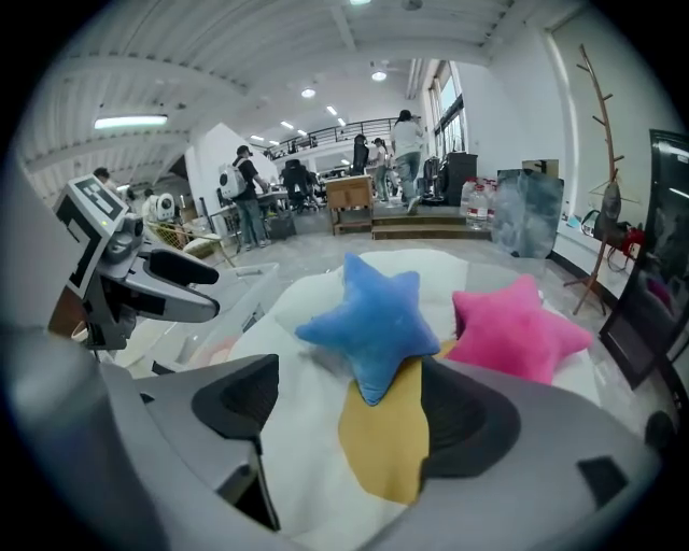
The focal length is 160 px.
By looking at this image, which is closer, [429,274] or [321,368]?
[321,368]

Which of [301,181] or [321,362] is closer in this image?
[321,362]

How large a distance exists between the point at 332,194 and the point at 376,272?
2.106 m

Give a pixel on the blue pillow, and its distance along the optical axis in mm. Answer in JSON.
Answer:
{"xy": [370, 318], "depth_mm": 330}

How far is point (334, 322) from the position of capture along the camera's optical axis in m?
0.341

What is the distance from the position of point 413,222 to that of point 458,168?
139.8cm

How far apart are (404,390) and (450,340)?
217 millimetres

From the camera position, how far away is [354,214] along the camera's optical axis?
8.505ft

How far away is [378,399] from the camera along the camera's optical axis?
31.3 centimetres

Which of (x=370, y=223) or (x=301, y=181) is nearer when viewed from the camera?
(x=370, y=223)

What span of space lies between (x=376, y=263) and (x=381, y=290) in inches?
10.23

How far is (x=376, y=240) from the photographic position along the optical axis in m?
1.992

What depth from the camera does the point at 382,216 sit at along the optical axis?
231.3cm

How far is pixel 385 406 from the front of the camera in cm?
30.0

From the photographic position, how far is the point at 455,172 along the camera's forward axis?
7.179ft

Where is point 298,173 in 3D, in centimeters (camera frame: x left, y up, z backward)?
(106.9, 224.9, -318.7)

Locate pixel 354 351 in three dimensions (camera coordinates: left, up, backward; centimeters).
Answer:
(-1.6, -16.3, -33.4)

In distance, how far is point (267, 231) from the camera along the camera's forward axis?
283.6cm
